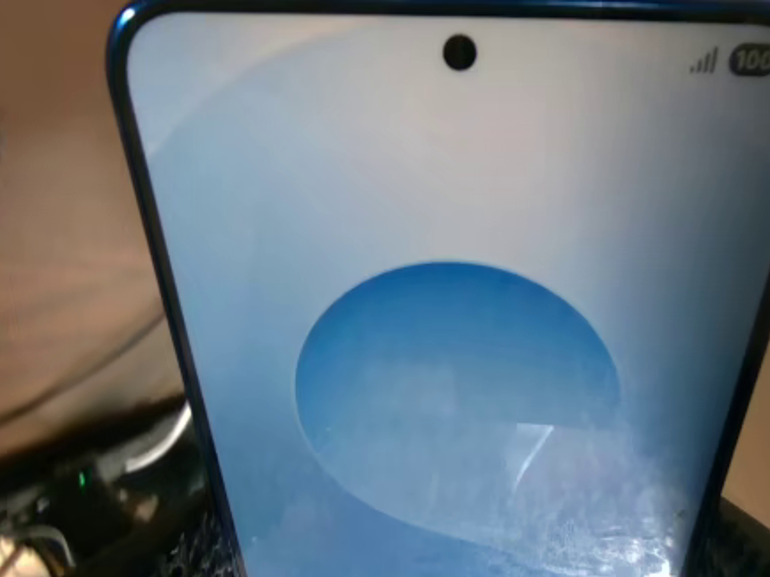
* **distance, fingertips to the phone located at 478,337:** 0.04 metres
